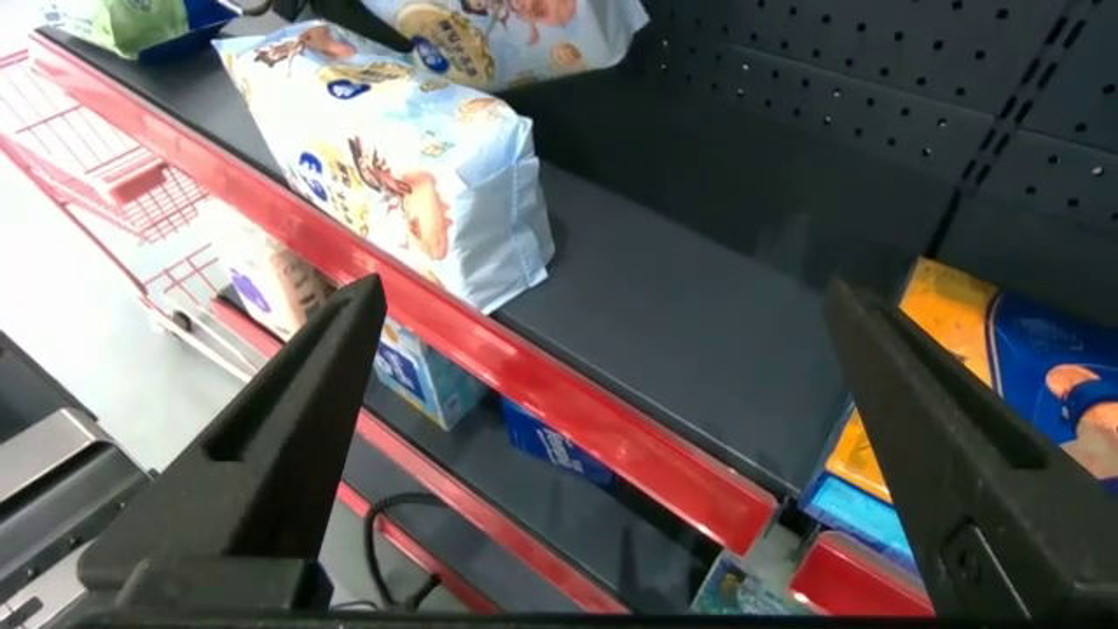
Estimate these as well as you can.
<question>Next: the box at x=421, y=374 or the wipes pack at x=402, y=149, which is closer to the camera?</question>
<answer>Of the box at x=421, y=374 and the wipes pack at x=402, y=149, the lower depth value goes to the wipes pack.</answer>
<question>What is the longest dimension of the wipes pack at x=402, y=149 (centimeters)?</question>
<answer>Measured end to end, the wipes pack at x=402, y=149 is approximately 24.8 cm.</answer>
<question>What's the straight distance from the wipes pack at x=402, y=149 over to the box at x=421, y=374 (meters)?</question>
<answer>The Euclidean distance from the wipes pack at x=402, y=149 to the box at x=421, y=374 measures 0.416 m.</answer>
